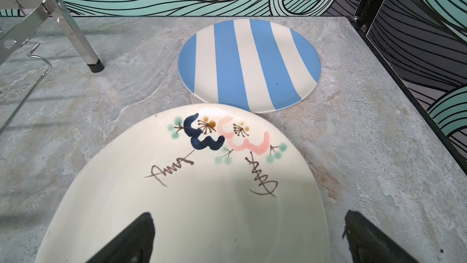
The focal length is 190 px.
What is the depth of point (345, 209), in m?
0.17
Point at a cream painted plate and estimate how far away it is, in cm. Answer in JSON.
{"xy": [188, 195], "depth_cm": 17.3}
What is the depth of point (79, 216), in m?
0.15
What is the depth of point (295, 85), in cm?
26.0
